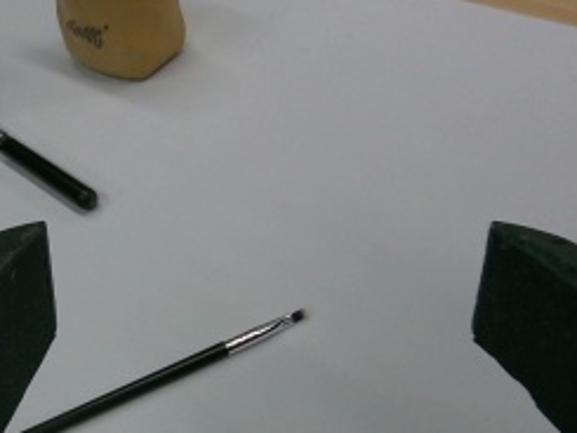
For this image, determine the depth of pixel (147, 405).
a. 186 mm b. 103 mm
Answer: a
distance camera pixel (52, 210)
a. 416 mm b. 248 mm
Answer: b
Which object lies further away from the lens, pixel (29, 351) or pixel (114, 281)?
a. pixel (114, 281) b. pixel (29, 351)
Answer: a
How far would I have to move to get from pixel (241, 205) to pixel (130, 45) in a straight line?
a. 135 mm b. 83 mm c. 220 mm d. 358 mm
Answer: a
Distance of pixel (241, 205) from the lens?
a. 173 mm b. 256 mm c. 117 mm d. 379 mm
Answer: b
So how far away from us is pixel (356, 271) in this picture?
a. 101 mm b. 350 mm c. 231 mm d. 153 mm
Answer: c
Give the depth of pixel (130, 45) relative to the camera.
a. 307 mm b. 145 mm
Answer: a
